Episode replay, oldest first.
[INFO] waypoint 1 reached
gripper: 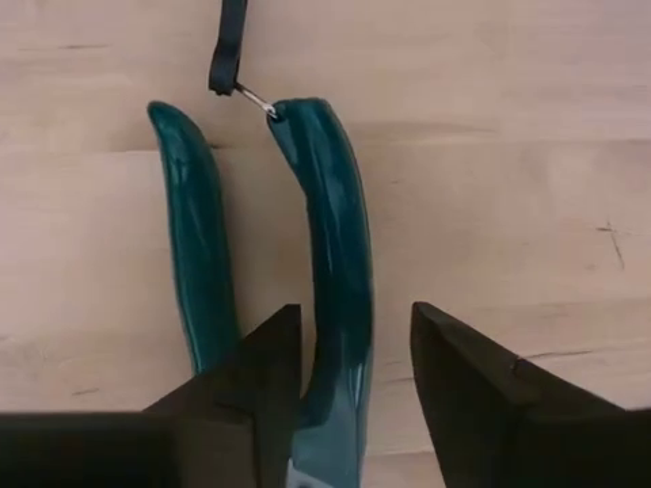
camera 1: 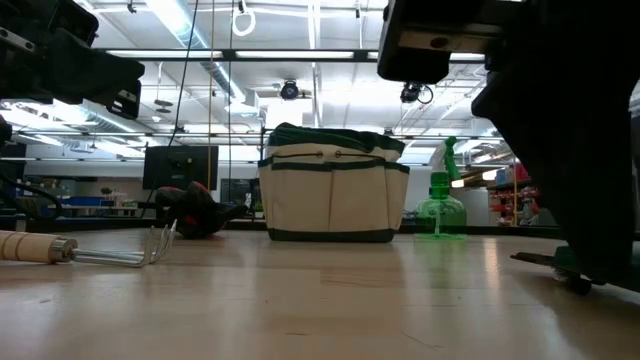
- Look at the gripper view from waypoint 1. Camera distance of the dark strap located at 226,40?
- 101 millimeters
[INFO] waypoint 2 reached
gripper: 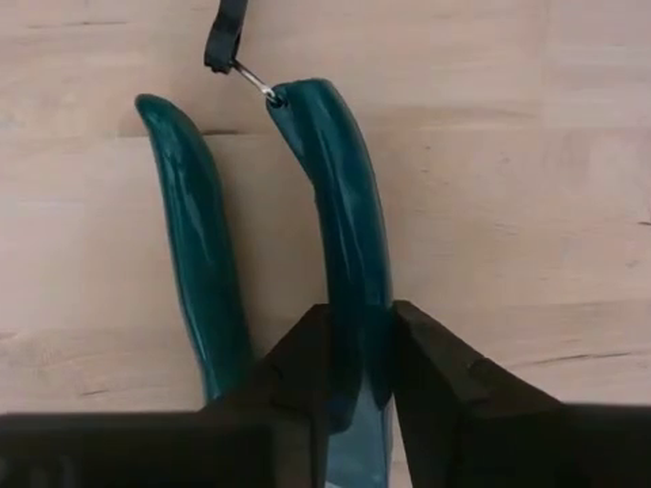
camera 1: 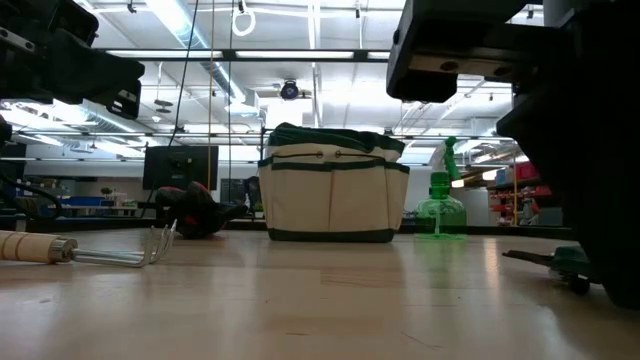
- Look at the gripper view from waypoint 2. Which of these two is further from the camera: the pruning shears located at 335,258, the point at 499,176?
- the point at 499,176
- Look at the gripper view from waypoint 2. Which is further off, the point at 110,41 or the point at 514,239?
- the point at 514,239
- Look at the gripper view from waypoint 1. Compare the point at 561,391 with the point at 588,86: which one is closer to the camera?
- the point at 561,391
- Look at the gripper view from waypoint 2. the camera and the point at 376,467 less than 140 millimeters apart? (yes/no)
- yes
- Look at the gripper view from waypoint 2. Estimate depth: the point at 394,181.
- 109 millimeters
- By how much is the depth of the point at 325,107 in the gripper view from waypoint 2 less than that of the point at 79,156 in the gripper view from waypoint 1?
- 25 millimeters
